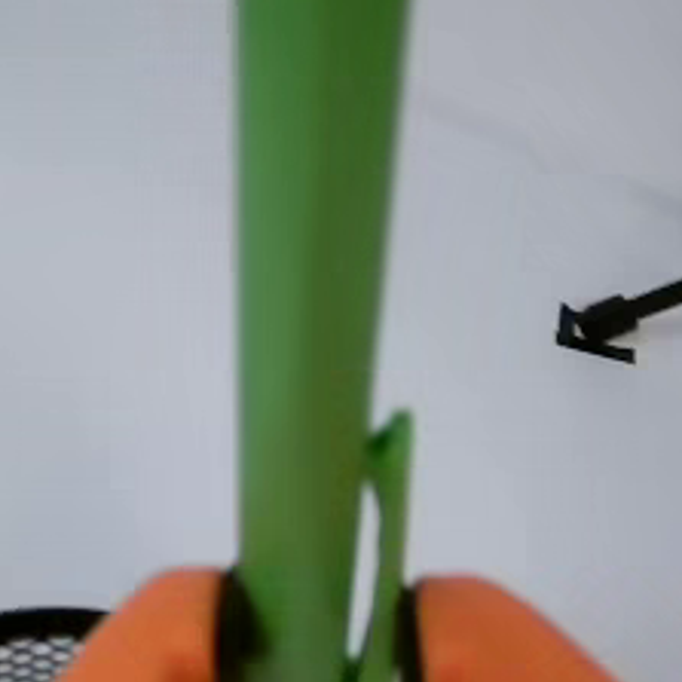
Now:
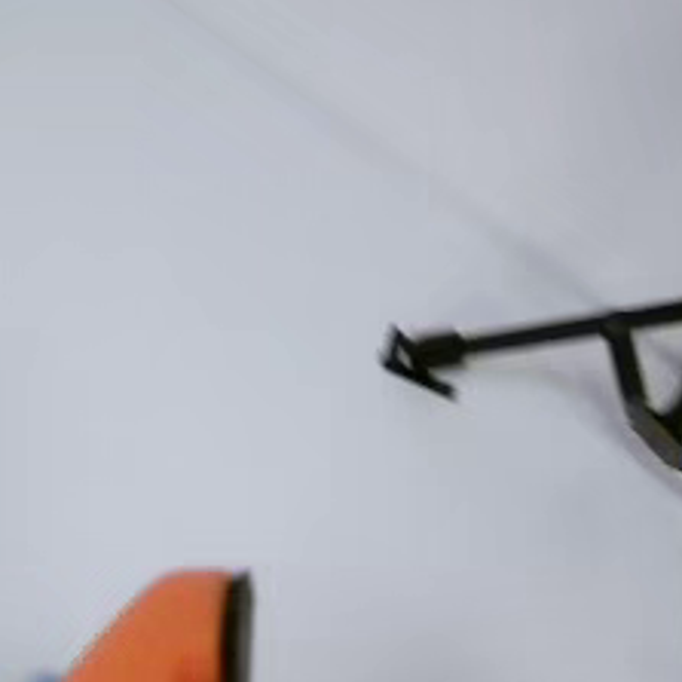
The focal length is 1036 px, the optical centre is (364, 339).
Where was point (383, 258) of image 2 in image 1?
[543, 247]
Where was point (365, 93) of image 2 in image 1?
[497, 100]
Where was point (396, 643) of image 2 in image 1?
[617, 589]
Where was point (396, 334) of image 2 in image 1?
[565, 310]
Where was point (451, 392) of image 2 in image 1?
[630, 357]
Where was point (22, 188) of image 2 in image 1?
[213, 250]
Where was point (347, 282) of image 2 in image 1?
[512, 276]
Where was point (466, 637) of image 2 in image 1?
out of view
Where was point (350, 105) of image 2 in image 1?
[485, 115]
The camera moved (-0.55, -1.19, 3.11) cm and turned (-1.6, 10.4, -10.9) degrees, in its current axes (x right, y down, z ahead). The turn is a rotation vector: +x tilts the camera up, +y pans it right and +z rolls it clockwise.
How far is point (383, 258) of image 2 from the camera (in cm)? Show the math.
Same point in image 1: (543, 247)
Lens distortion: small
Corrected for the turn = (543, 247) rotated by (1.6, -10.4, 10.9) degrees = (371, 237)
Parallax in y = 237 - 258 = -21 px
Pixels from centre = 237 - 339 = -102 px
Depth = (focal length * move down - pixels from centre * move ahead) / parallax = (1036 * (-1.19) - (-102) * 3.11) / (-21) = (-1232.84 - (-317.22)) / (-21) = -915.62 / (-21) = 43.6 cm
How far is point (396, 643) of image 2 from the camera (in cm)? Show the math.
Same point in image 1: (617, 589)
Lens distortion: small
Corrected for the turn = (617, 589) rotated by (1.6, -10.4, 10.9) degrees = (377, 578)
Parallax in y = 578 - 643 = -65 px
Pixels from centre = 578 - 339 = 239 px
Depth = (focal length * move down - pixels from centre * move ahead) / parallax = (1036 * (-1.19) - 239 * 3.11) / (-65) = (-1232.84 - 743.29) / (-65) = -1976.13 / (-65) = 30.4 cm
